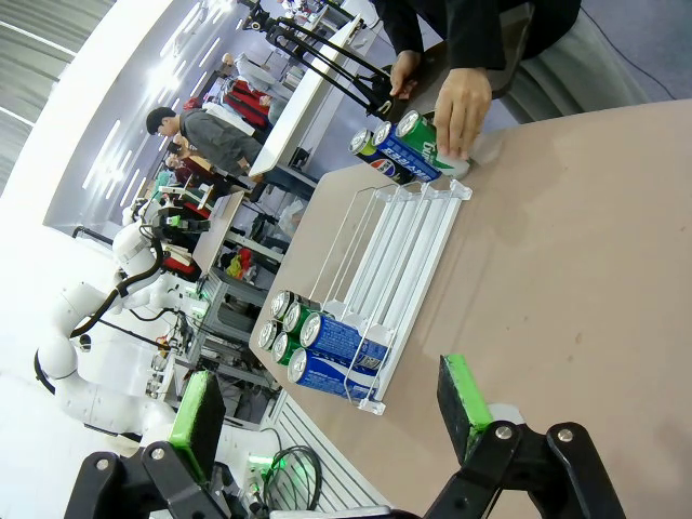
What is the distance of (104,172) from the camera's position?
3.863 metres

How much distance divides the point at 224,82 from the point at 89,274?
8.803ft

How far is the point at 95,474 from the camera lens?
0.252 ft

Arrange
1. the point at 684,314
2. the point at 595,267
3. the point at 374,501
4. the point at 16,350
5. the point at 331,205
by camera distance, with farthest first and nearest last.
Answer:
1. the point at 16,350
2. the point at 331,205
3. the point at 374,501
4. the point at 595,267
5. the point at 684,314

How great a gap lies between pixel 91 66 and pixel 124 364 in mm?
3105

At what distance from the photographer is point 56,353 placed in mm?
732

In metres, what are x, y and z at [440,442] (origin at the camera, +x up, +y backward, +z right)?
(-0.218, -0.450, 0.118)

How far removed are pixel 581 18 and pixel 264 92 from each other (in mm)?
4096

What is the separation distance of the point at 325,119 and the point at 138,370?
316.3 centimetres

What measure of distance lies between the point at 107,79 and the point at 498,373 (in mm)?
4466

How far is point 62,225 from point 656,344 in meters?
4.779

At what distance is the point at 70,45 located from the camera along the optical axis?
2961mm

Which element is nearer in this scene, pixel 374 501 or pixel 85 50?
pixel 374 501

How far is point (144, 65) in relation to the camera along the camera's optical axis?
11.890 ft

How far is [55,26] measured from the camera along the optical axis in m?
2.781

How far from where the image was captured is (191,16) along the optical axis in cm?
382.6

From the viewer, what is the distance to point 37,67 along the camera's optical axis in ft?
9.152

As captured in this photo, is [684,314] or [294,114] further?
[294,114]

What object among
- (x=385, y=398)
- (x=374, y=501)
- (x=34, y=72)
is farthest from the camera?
(x=34, y=72)

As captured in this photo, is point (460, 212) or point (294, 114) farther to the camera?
point (294, 114)

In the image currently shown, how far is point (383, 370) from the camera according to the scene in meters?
0.587

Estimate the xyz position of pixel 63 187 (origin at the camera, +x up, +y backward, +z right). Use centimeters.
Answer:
(84.7, -330.2, -295.7)

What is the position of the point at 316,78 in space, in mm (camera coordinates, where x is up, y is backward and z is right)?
(1102, -2097, -174)
